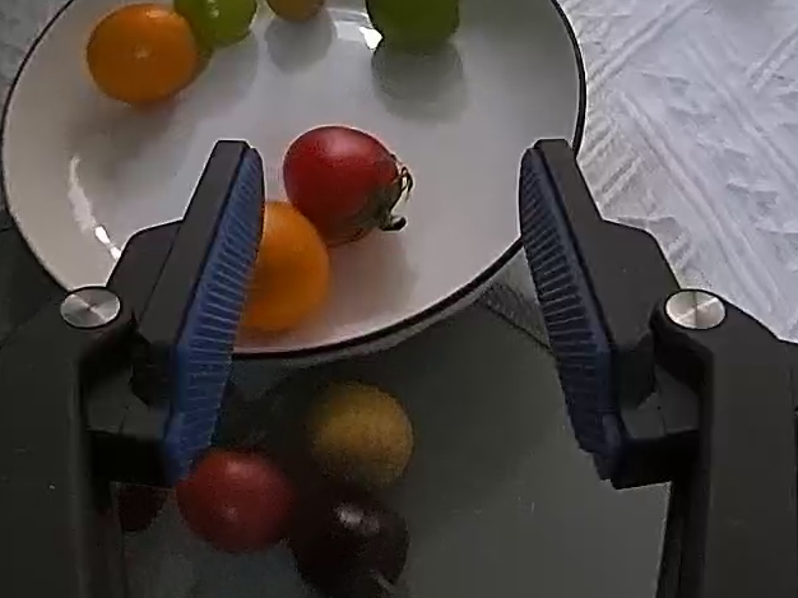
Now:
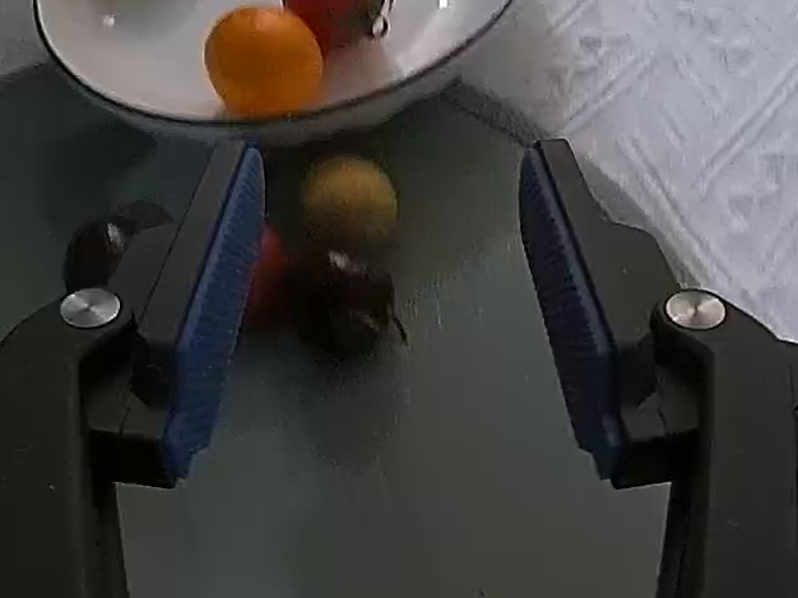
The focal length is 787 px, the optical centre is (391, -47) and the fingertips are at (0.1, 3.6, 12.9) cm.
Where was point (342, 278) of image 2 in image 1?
[352, 536]
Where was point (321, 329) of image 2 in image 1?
[328, 580]
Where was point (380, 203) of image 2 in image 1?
[395, 448]
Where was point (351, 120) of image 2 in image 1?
[362, 352]
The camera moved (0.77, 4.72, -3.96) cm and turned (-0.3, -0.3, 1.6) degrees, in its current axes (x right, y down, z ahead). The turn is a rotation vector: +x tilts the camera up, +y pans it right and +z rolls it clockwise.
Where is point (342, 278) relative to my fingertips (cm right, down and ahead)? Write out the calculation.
In image 1: (352, 536)
Lens distortion: too large to triangulate
Depth ≈ 17.4 cm
Right of the camera ≈ -1.1 cm
Down from the camera ≈ 7.7 cm
From the fingertips = (right, down, depth) - fingertips = (-1.1, 7.7, 17.4) - (0.1, 3.6, 12.9) = (-1.2, 4.1, 4.5) cm
Between the fingers? no
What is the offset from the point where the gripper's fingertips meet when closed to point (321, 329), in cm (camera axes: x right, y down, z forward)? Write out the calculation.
In image 1: (328, 580)
Lens distortion: too large to triangulate
Depth ≈ 17.0 cm
Right of the camera ≈ -1.6 cm
Down from the camera ≈ 8.9 cm
From the fingertips = (right, down, depth) - fingertips = (-1.6, 8.9, 17.0) - (0.1, 3.6, 12.9) = (-1.7, 5.3, 4.1) cm
Between the fingers? no
